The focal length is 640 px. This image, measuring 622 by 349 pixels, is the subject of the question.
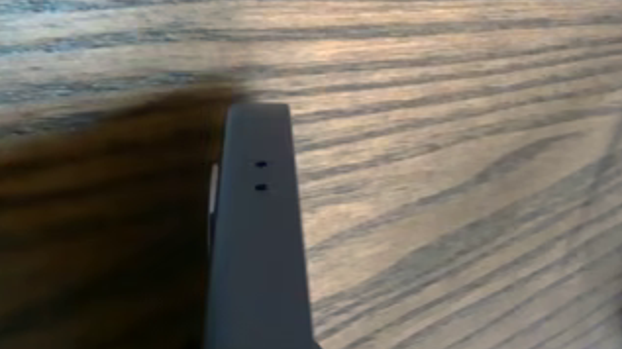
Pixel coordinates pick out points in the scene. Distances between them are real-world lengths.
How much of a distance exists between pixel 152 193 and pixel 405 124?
0.05 metres

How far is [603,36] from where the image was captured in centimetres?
13.4

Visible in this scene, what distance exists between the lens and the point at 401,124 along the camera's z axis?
108 mm

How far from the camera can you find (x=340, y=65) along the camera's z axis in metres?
0.09

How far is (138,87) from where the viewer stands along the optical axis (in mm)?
76

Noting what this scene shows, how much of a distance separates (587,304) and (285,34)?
0.469 feet

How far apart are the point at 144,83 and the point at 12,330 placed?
0.118 ft

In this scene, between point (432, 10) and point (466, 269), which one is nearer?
point (432, 10)

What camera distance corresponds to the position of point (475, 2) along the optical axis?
10.6 cm

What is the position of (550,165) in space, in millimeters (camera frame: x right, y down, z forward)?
(52, -2, 143)

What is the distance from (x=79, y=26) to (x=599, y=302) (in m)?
0.17

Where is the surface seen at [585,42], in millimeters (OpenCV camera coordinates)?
(55, -27, 131)

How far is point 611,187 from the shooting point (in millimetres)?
166

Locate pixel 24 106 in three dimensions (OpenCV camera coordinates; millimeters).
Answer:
(-32, -8, 69)

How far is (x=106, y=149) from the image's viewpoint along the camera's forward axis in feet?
0.25

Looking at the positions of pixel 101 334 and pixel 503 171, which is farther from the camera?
pixel 503 171

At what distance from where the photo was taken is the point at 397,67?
0.333 ft

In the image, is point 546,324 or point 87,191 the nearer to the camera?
point 87,191

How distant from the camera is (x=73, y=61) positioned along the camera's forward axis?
0.230ft

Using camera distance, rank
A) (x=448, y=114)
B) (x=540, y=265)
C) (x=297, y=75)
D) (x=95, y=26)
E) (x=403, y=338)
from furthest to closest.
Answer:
(x=540, y=265) > (x=403, y=338) > (x=448, y=114) > (x=297, y=75) > (x=95, y=26)

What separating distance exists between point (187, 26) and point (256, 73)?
0.01 metres

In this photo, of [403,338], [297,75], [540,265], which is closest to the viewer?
[297,75]

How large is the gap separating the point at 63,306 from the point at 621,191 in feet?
0.47
